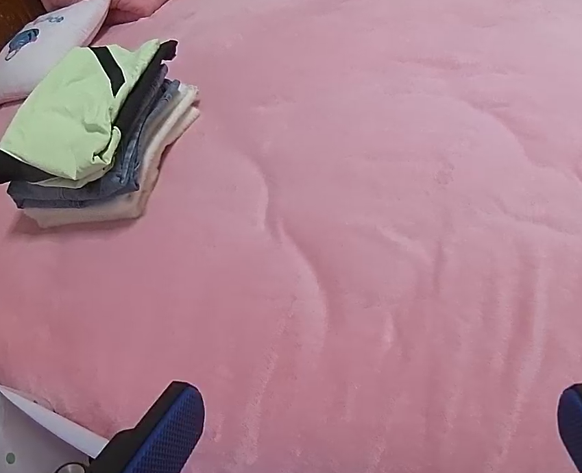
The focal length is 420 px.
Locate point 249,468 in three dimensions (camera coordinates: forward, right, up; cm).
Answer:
(41.1, -5.6, -24.8)

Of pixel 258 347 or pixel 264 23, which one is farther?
pixel 264 23

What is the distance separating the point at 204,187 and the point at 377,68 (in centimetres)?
38.5

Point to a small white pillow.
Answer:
(51, 44)

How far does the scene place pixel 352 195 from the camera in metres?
0.584

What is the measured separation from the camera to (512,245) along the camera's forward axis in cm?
47.1

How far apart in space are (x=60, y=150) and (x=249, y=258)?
385 mm

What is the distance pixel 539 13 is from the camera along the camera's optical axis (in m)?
0.785

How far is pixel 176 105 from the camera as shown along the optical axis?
76.2cm

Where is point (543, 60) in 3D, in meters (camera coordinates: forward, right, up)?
(0.674, 0.473, 0.363)

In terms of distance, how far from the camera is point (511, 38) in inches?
28.89

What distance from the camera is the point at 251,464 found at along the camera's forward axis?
0.412 m

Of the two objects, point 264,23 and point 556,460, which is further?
point 264,23

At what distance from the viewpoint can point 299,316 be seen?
1.621ft

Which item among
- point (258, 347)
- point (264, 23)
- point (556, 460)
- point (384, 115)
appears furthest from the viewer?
point (264, 23)

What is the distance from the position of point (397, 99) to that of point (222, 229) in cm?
36.2

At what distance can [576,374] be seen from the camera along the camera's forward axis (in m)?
0.361

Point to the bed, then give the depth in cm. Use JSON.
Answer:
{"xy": [462, 167], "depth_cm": 56.3}

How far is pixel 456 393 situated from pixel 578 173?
377 mm
